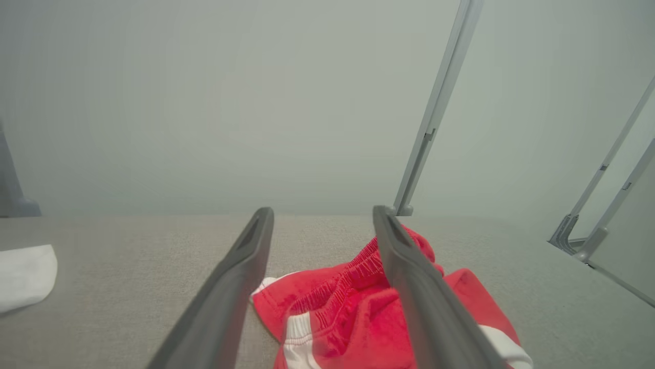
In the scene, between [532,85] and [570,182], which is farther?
[570,182]

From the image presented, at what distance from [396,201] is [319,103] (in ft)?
1.349

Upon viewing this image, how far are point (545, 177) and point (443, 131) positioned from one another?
52.3 cm

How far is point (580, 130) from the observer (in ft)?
2.798

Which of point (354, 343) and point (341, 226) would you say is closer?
point (354, 343)

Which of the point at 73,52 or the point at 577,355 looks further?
the point at 73,52

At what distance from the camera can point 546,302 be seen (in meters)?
0.318

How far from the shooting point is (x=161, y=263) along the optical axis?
262 mm

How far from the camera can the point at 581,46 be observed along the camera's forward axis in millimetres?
702

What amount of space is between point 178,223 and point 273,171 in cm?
33.1

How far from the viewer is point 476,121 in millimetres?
757

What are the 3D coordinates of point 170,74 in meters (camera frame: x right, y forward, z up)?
(-0.312, 0.492, 0.243)

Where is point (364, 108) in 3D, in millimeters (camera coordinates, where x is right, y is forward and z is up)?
(96, 649, 225)

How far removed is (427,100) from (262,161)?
477 millimetres

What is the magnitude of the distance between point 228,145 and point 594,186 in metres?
1.417

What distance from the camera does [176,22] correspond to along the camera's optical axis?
0.457 metres

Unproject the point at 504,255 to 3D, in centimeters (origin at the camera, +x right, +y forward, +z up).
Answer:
(29.8, 41.3, -10.0)

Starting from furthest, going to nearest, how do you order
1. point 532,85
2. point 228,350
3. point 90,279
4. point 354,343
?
point 532,85 → point 90,279 → point 354,343 → point 228,350

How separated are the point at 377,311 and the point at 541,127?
0.965m

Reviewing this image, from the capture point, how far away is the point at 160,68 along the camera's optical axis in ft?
1.584

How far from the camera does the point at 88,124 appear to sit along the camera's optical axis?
48.6 centimetres

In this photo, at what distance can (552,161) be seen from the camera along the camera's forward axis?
0.894 meters

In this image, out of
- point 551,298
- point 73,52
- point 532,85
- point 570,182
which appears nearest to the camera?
point 551,298
